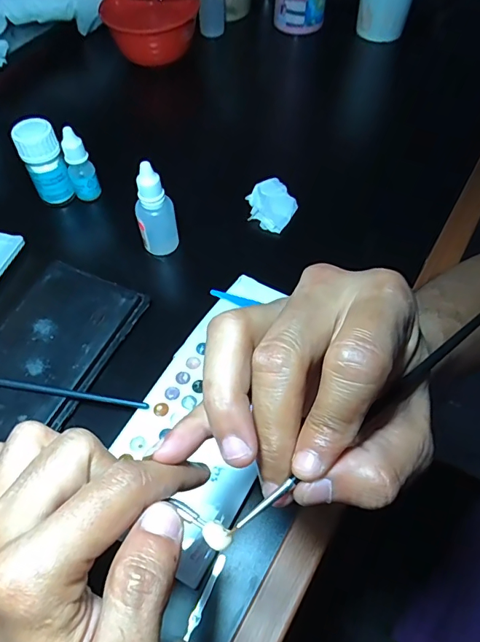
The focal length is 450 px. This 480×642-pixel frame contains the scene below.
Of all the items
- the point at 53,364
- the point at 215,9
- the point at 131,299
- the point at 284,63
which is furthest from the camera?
the point at 284,63

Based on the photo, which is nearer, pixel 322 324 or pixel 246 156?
pixel 322 324

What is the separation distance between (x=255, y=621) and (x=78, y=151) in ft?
1.253

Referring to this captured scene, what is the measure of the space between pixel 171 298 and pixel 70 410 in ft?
0.452

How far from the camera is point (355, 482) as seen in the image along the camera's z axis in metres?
0.156

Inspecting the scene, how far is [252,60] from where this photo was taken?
24.93 inches

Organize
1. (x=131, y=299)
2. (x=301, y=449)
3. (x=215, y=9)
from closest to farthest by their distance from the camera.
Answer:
(x=301, y=449)
(x=131, y=299)
(x=215, y=9)

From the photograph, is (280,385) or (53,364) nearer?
(280,385)

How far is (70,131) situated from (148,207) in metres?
0.100

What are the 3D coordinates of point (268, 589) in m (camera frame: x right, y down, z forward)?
(0.016, 0.155, 0.243)

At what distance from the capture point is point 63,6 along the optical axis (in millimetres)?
549

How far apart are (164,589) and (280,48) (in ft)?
2.142

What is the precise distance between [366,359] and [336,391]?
0.047 ft

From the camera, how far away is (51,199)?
42.5 centimetres

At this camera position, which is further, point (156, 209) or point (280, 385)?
point (156, 209)

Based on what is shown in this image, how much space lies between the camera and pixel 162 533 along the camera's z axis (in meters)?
0.150

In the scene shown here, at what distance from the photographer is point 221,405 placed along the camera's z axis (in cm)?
15.2

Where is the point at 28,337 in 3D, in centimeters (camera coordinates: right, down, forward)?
(-15.7, 1.4, 33.3)

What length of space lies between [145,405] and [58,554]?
16.7cm

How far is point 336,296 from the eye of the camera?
182 mm

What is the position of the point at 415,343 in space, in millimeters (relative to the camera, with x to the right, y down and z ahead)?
(69, 10, 180)

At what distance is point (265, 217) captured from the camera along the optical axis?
16.24 inches

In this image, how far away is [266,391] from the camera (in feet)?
0.523
